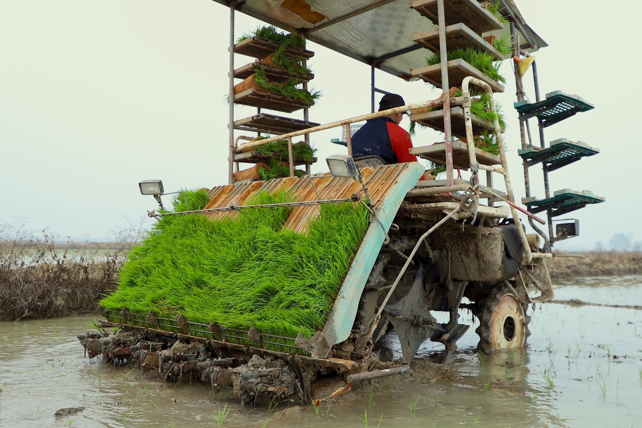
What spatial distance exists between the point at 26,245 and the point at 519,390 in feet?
27.7

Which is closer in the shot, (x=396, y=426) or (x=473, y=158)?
(x=396, y=426)

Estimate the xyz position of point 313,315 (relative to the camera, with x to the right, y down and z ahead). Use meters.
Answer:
(-0.06, 0.73, 3.74)

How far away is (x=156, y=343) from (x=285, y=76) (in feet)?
12.7

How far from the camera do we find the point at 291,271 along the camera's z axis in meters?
4.15

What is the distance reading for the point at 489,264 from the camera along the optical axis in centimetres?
529

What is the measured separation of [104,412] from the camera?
3791mm

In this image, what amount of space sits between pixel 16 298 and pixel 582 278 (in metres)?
18.1

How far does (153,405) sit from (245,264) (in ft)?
4.29

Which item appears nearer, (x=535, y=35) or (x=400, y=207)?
(x=400, y=207)

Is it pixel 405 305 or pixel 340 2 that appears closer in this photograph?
pixel 405 305

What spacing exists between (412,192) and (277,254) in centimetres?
136

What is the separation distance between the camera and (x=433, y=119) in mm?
5049

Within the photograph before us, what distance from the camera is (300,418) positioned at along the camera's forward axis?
12.3 ft

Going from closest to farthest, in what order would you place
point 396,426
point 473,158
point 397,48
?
1. point 396,426
2. point 473,158
3. point 397,48

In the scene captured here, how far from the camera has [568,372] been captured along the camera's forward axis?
5583 mm

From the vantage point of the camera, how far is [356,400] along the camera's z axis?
4.39m

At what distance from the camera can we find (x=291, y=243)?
4327 millimetres

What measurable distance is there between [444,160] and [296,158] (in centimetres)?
226

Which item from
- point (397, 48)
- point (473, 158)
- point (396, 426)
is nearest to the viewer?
point (396, 426)

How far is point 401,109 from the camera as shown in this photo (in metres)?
4.87

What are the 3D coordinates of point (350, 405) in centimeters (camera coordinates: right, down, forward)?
(23, 153, 424)

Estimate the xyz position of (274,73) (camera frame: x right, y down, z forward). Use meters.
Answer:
(-0.62, -1.88, 6.93)
